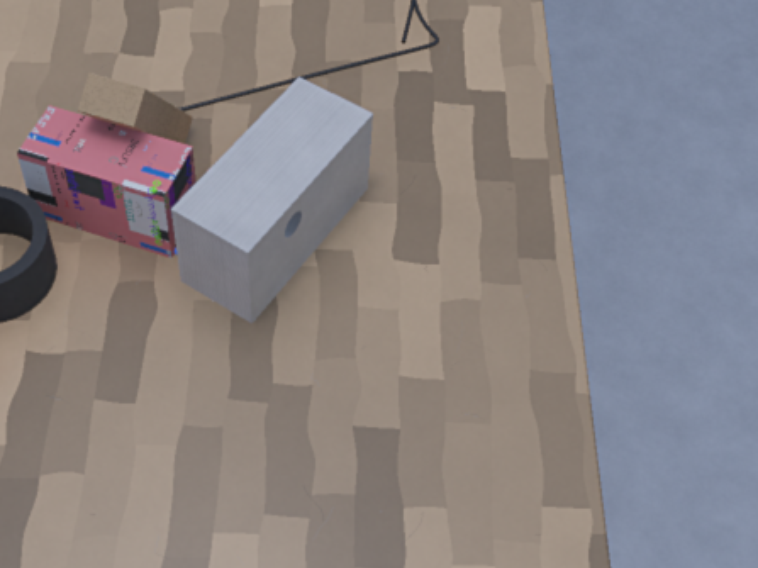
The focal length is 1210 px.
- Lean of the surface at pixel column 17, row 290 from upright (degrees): 0°
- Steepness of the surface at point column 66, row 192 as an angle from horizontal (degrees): 90°
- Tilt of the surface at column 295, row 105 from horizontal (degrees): 0°
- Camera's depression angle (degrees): 55°
